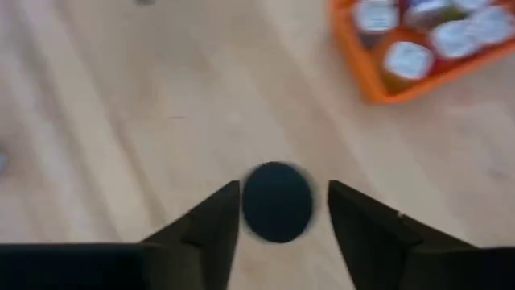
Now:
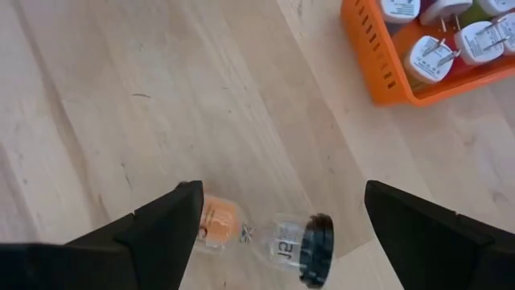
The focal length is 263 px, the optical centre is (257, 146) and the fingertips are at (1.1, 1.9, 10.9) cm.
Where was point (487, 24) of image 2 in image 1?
[458, 23]
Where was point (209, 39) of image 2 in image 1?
[224, 69]
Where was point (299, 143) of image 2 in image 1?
[305, 145]
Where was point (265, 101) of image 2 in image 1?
[274, 113]
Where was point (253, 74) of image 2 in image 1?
[261, 93]
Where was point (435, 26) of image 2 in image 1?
[416, 28]
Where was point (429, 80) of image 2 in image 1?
[405, 78]
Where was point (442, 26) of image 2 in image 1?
[422, 28]
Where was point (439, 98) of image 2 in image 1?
[419, 93]
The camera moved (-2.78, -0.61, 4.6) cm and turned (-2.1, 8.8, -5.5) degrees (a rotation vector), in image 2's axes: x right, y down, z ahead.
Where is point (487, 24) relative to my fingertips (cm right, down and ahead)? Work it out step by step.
Same point in image 1: (458, 23)
Lens distortion: small
Without the rotation = (458, 23) rotated by (2.1, -8.8, 5.5) degrees = (413, 40)
Disparity in x = 413 − 487 = -74 px
Pixels from centre = 413 − 257 = 156 px
Depth = (focal length × move right − pixels from centre × move ahead) / disparity = (263 × (-2.78) − 156 × 4.6) / (-74) = (-731.14 − 717.6) / (-74) = -1448.74 / (-74) = 19.6 cm
Right of the camera ≈ 17.3 cm
Down from the camera ≈ -9.2 cm
Offset = (right, down, depth) − fingertips = (17.3, -9.2, 19.6) − (1.1, 1.9, 10.9) = (16.2, -11.1, 8.7) cm
Between the fingers? no
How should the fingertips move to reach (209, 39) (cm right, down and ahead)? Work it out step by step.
Same point in image 1: (224, 69)
Lens distortion: small
Without the rotation = (224, 69) rotated by (2.1, -8.8, 5.5) degrees = (190, 51)
Disparity in x = 190 − 209 = -19 px
Pixels from centre = 190 − 257 = -67 px
Depth = (focal length × move right − pixels from centre × move ahead) / disparity = (263 × (-2.78) − (-67) × 4.6) / (-19) = (-731.14 − (-308.2)) / (-19) = -422.94 / (-19) = 22.3 cm
Right of the camera = (x − centre x) × depth / focal length = (209 − 257) × 22.3 / 263 = -4.1 cm
Down from the camera = (y − centre y) × depth / focal length = (39 − 146) × 22.3 / 263 = -9.1 cm
Offset = (right, down, depth) − fingertips = (-4.1, -9.1, 22.3) − (1.1, 1.9, 10.9) = (-5.2, -11.0, 11.4) cm
Between the fingers? no
